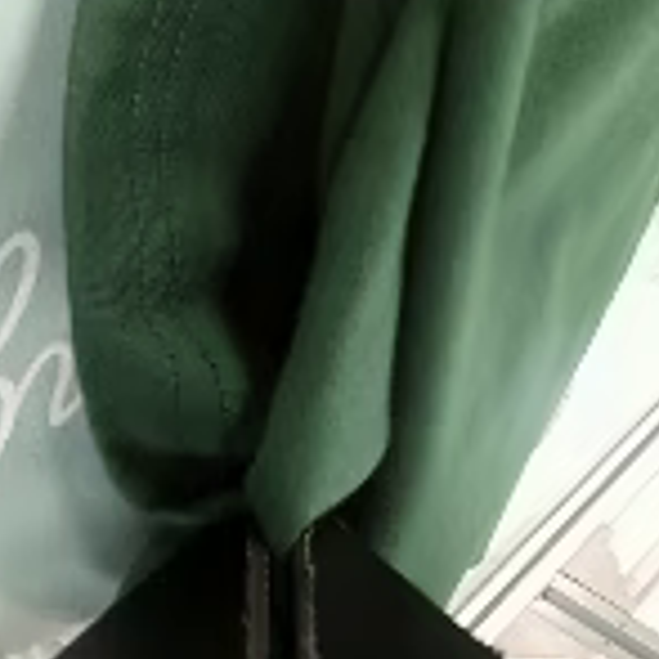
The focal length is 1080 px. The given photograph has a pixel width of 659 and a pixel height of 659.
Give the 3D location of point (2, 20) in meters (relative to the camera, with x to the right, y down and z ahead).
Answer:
(-0.044, -0.041, 0.144)

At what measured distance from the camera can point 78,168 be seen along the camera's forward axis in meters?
0.157

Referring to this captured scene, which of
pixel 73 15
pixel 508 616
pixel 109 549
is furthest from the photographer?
pixel 508 616

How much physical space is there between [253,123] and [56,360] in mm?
50

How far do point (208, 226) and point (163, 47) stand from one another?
1.15 inches

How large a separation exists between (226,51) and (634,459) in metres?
0.306

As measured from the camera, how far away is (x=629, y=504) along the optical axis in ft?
1.404

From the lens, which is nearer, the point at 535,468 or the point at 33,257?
the point at 33,257

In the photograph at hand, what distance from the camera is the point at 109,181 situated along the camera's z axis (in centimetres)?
16.2

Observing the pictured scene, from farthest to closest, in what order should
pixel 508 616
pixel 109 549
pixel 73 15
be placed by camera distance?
pixel 508 616 → pixel 109 549 → pixel 73 15

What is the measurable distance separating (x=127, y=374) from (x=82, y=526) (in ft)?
0.134

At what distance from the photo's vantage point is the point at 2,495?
178mm

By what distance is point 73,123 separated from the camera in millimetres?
154

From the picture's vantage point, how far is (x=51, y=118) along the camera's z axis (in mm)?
157

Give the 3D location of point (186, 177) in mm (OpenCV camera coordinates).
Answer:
(-22, -24, 169)

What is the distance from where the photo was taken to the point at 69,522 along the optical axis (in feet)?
0.634

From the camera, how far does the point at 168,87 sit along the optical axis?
16.2 centimetres

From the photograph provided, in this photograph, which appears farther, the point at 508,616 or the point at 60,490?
the point at 508,616

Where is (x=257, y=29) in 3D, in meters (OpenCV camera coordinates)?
(-0.011, -0.046, 0.167)

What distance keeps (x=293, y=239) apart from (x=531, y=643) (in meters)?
0.217

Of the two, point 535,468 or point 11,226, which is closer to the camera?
point 11,226

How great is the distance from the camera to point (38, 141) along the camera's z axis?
0.513 feet
